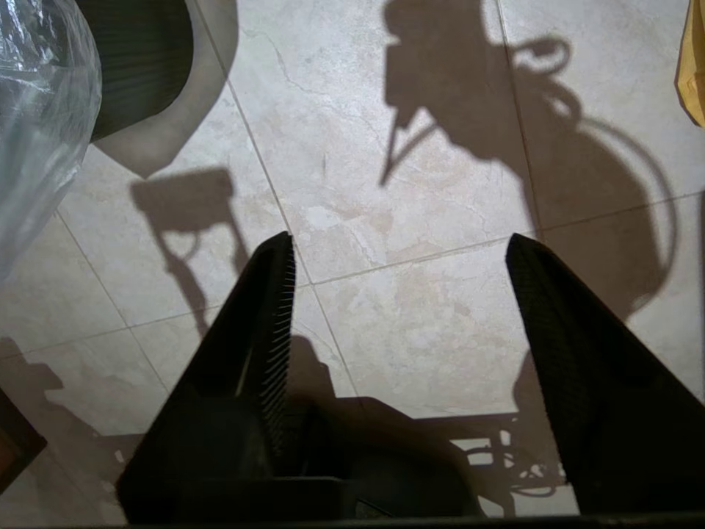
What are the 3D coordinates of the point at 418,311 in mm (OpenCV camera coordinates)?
(90, 65, 648)

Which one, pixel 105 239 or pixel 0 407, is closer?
pixel 105 239

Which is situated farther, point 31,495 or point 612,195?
point 31,495

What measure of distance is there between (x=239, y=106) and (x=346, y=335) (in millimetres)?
335

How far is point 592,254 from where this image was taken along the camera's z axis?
0.573 meters

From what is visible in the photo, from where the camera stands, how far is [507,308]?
24.58 inches

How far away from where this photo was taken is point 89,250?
682 mm

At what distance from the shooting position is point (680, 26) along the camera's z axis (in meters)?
0.452

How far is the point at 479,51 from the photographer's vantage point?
0.494m

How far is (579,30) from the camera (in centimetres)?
47.0

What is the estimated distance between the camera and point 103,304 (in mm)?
721

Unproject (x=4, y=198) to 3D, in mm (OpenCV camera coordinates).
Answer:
(-221, -42, 308)

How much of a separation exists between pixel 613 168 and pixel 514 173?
10.9 cm

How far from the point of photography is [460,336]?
2.149 ft

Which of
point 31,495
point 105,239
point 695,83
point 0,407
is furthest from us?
point 31,495

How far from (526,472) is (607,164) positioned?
1.655 feet

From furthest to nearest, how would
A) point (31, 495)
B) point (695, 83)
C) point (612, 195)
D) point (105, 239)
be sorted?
point (31, 495) > point (105, 239) > point (612, 195) > point (695, 83)

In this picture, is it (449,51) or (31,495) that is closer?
(449,51)

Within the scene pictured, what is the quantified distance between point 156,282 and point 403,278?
354 millimetres

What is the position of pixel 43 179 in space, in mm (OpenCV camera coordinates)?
(-201, -55, 314)

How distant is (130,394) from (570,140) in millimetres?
759

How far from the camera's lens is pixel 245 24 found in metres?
0.520

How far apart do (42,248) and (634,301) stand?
0.816m
